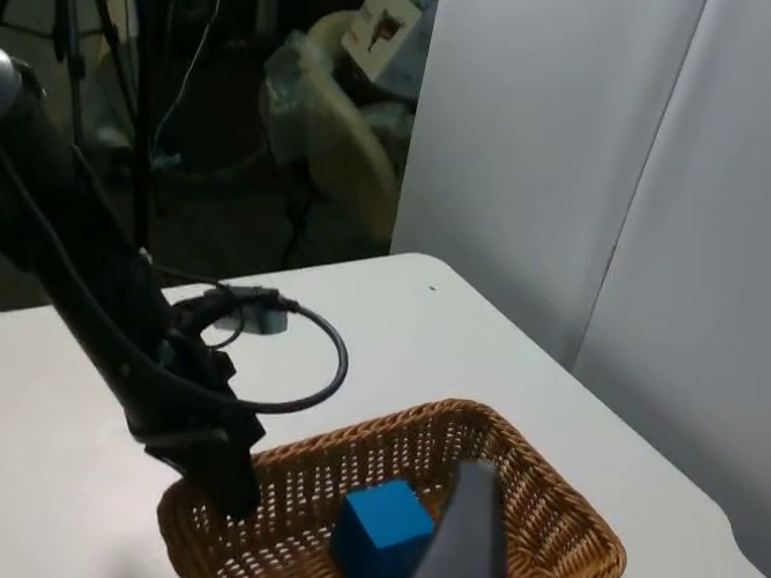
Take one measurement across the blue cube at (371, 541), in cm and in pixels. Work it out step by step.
Physical size: about 7.8 cm
Edges: (335, 560), (429, 513)
Apparent size = sqrt((429 - 335)^2 + (560 - 513)^2) = 105 px
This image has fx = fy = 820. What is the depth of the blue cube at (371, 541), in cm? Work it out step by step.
Distance = focal length * physical size / apparent size = 820 * 7.8 / 105 = 60.9 cm
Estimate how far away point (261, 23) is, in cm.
296.1
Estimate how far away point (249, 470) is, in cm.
52.7
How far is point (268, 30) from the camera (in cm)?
298.4
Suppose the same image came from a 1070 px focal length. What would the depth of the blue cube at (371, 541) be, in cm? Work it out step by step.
Distance = focal length * physical size / apparent size = 1070 * 7.8 / 105 = 79.5 cm
